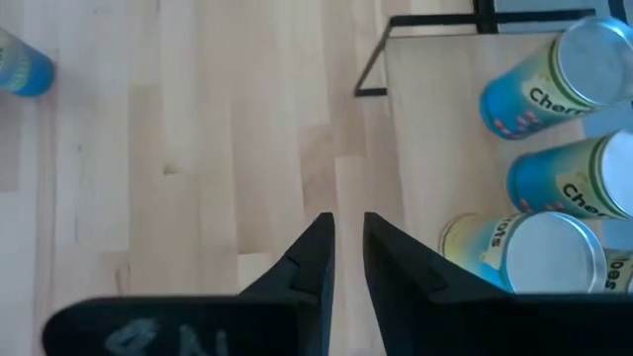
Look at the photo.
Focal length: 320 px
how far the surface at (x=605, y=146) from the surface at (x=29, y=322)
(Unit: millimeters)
629mm

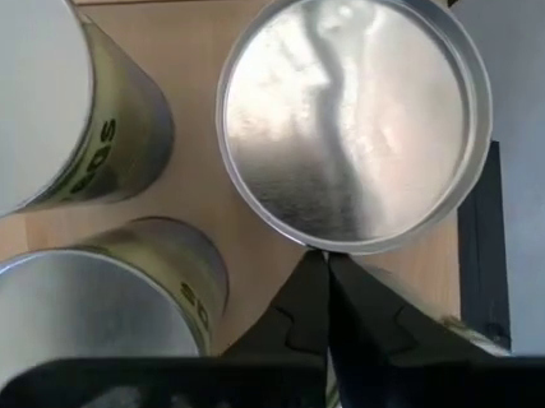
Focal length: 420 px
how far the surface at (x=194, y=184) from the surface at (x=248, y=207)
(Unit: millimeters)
27mm

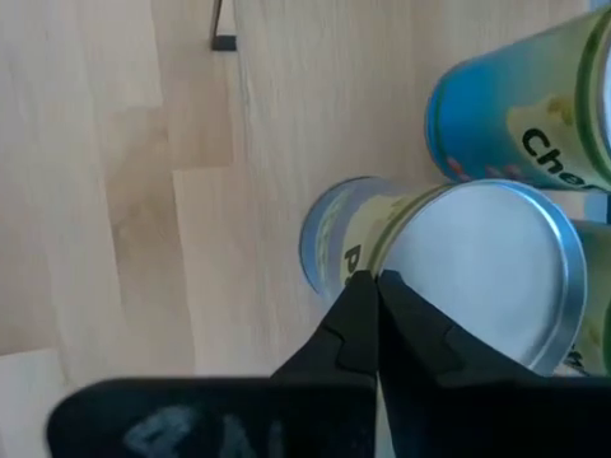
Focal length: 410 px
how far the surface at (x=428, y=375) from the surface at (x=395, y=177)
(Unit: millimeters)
156mm

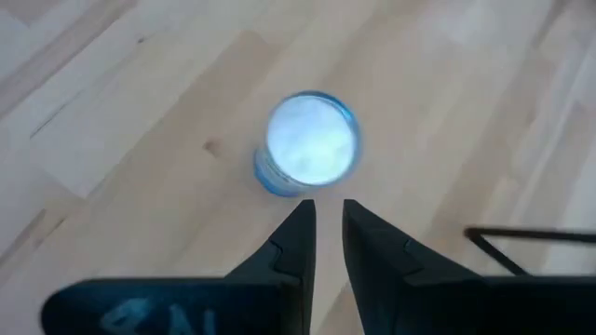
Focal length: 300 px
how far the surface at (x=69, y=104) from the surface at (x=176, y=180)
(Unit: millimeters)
115mm

